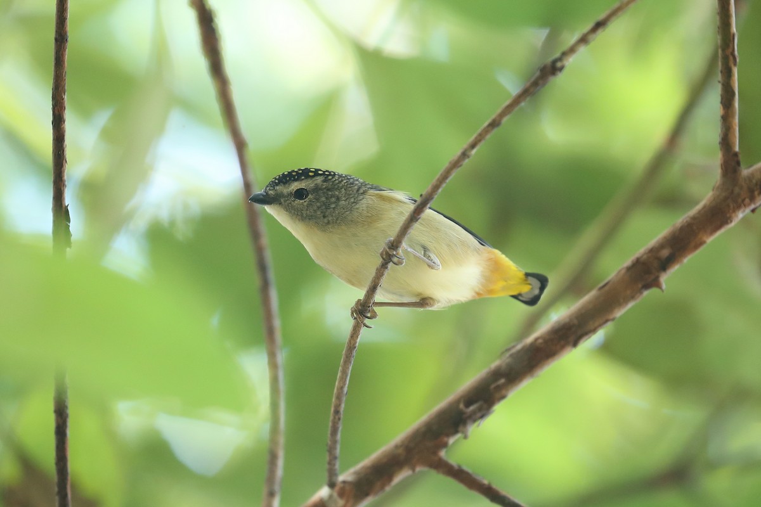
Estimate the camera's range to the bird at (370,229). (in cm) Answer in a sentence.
The estimated depth of the bird at (370,229) from the camera is 30 centimetres.

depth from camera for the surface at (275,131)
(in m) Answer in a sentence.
The distance between the lens and the surface at (275,131) is 0.35 metres.

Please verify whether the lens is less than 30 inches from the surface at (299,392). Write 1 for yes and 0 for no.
1

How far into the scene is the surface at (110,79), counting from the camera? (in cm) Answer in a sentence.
From the lens, the surface at (110,79) is about 34 centimetres away.

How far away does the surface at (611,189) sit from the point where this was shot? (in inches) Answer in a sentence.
From where the picture was taken, the surface at (611,189) is about 13 inches away.

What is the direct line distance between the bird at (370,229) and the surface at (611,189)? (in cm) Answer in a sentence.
The direct distance between the bird at (370,229) and the surface at (611,189) works out to 8 centimetres.

